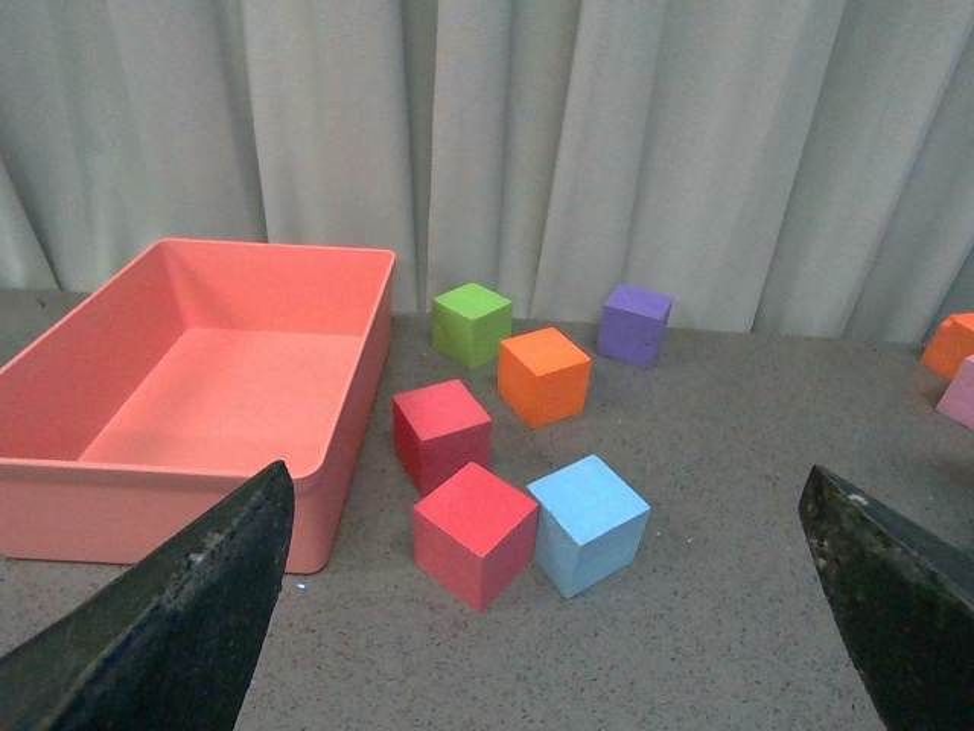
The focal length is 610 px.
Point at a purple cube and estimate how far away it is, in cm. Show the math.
Position in the image: (636, 312)
Edge pixels: (623, 362), (642, 290)
Size in the image = √((642 - 623)² + (362 - 290)²) = 74 px
True size ≈ 8.1 cm
Depth = focal length × true size / size in the image = 610 × 8.1 / 74 = 66.8 cm
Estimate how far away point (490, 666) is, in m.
0.368
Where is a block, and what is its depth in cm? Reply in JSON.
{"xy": [475, 526], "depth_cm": 38.3}
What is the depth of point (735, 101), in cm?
59.1
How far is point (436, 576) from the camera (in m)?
0.414
